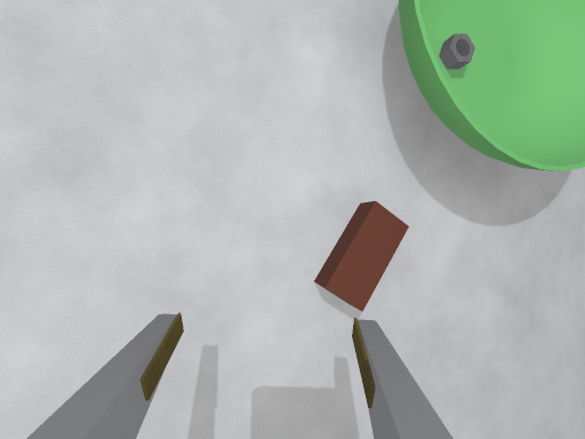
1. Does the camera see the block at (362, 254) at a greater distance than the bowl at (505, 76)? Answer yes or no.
No.
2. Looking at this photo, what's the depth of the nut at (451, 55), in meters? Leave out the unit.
0.195
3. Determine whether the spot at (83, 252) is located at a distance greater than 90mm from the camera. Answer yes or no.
Yes.
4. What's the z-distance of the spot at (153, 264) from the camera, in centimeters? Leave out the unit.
15.1
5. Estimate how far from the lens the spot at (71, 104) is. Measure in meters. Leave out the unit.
0.143
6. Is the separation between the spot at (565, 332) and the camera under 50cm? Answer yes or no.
Yes.
